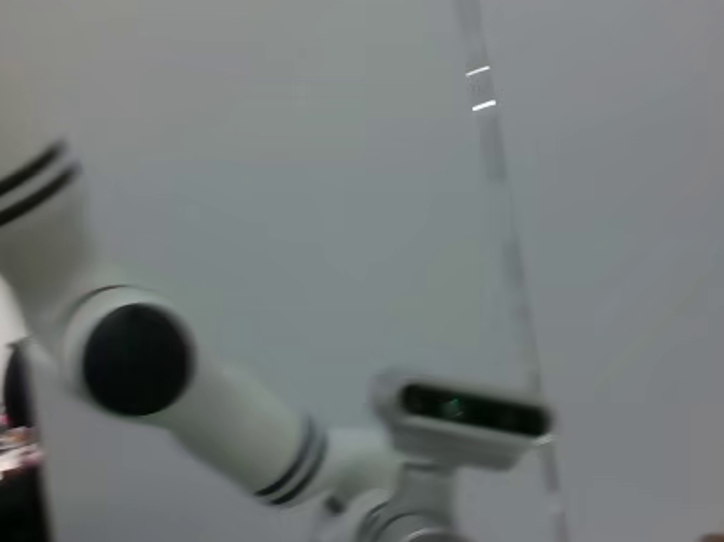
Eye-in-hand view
Guess how far the point at <717, 20> is from the lens. Tell me briefly.
The camera is 88.1 centimetres from the point at <717, 20>.
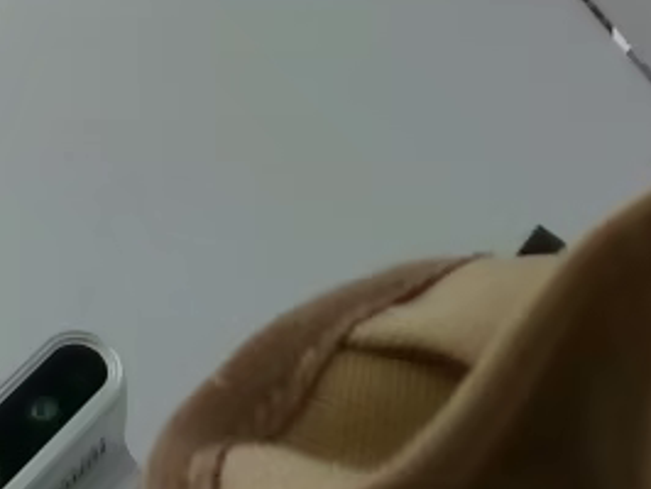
Guess how far the point at <184, 11> is from the lens. Tell me briefly.
The camera is 85.7 centimetres from the point at <184, 11>.
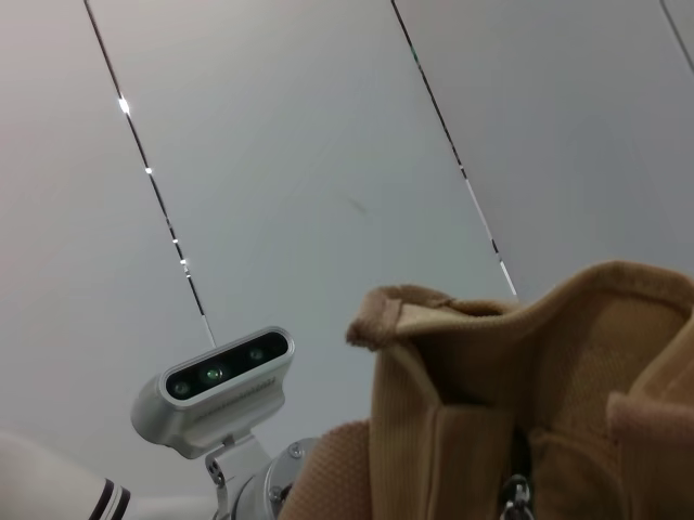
Guess how far the point at <660, 76> is from the lens. Tell me briefly.
The camera is 59.7 centimetres from the point at <660, 76>.
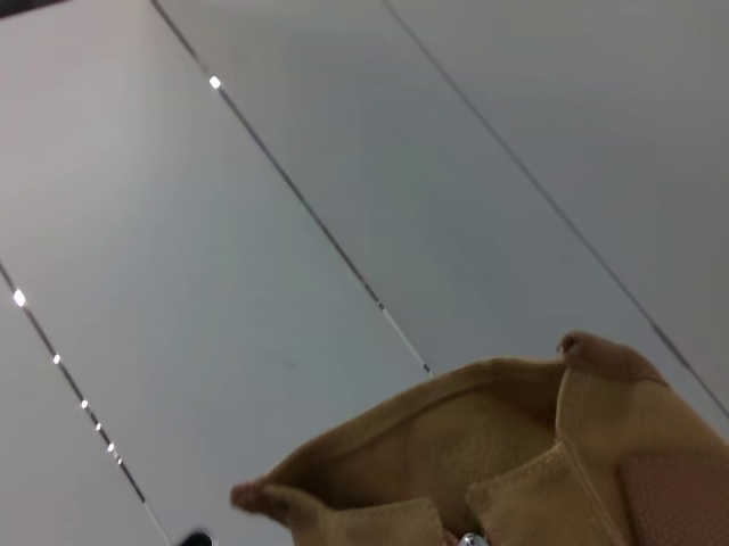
Guess how far the point at <198, 245> is from the lens. Tell me briefly.
The camera is 99.4 centimetres from the point at <198, 245>.
